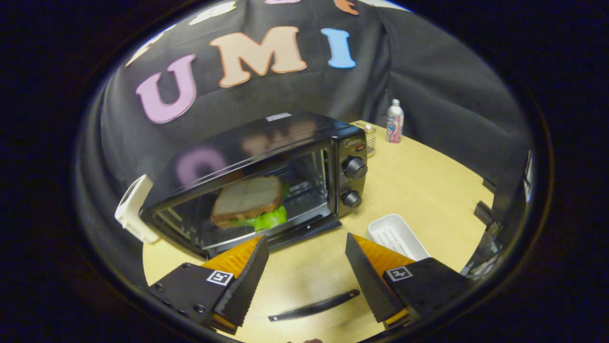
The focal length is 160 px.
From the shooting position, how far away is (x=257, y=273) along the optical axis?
9.6 cm

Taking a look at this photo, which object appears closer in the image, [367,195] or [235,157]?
[235,157]

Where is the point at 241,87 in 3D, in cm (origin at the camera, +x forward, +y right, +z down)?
(46.1, -25.3, -39.4)

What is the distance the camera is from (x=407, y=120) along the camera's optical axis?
0.809 meters

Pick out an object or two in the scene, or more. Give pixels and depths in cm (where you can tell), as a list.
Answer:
- slim black curved door handle (314, 306)
- shallow white plastic tray (397, 236): 22.1 cm
- pale wooden tabletop (428, 186): 31.8 cm
- sandwich (250, 203): 21.2 cm
- glossy black boxy toaster oven (257, 176)
- slim white bottle (394, 121): 46.2 cm

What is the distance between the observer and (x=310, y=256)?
23.5 cm

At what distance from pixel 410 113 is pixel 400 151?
565mm

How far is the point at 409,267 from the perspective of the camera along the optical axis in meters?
0.063

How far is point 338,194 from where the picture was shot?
234 mm

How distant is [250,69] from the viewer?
1.384 ft

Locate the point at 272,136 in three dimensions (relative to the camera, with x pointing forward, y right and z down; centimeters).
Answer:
(20.1, -4.8, -6.5)

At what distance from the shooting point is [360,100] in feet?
2.332

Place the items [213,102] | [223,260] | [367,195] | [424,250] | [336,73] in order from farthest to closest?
[336,73]
[213,102]
[367,195]
[424,250]
[223,260]

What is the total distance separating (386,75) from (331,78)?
44.1 cm

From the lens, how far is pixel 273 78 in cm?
48.9

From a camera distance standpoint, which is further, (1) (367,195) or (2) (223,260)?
(1) (367,195)

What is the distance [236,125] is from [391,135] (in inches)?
23.83

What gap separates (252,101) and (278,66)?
203 millimetres
